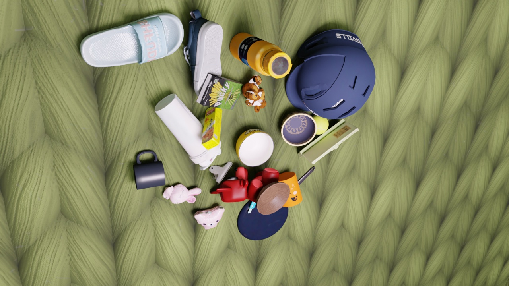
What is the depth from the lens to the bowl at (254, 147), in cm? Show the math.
Opposite edges: (235, 147), (274, 147)
Actual size across the line of sight ≈ 11.8 cm
Apparent size = 274 − 235 = 39 px
Focal length ≈ 360 px
Distance = focal length × actual size / apparent size = 360 × 11.8 / 39 = 108.9 cm
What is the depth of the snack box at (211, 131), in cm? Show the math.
Opposite edges: (212, 107), (209, 149)
Actual size across the line of sight ≈ 11.7 cm
Apparent size = √((212 − 209)² + (149 − 107)²) = 42 px
Distance = focal length × actual size / apparent size = 360 × 11.7 / 42 = 100.3 cm
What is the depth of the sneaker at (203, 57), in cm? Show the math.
Opposite edges: (199, 10), (196, 94)
Actual size across the line of sight ≈ 21.5 cm
Apparent size = √((199 − 196)² + (94 − 10)²) = 84 px
Distance = focal length × actual size / apparent size = 360 × 21.5 / 84 = 92.1 cm
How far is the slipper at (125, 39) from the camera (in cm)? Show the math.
Opposite edges: (82, 58), (182, 26)
Actual size across the line of sight ≈ 25.1 cm
Apparent size = √((182 − 82)² + (58 − 26)²) = 105 px
Distance = focal length × actual size / apparent size = 360 × 25.1 / 105 = 86.1 cm
